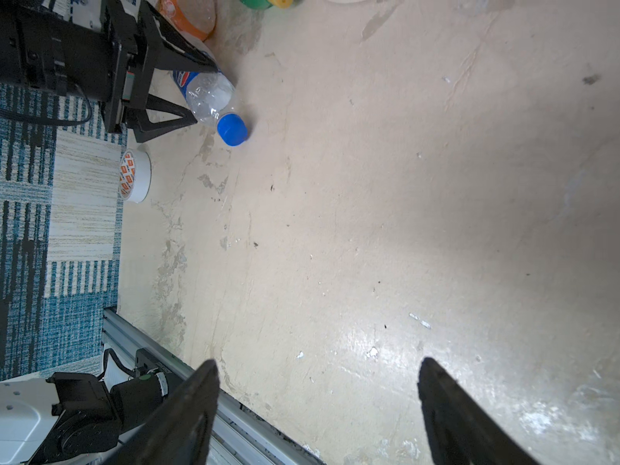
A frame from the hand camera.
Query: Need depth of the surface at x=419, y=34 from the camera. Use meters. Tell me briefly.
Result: Somewhere near 0.20 meters.
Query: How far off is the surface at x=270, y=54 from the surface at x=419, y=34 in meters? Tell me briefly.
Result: 0.17 meters or so.
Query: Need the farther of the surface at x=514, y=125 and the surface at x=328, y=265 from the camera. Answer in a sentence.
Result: My answer is the surface at x=328, y=265.
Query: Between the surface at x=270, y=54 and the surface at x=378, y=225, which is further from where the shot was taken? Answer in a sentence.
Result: My answer is the surface at x=270, y=54.
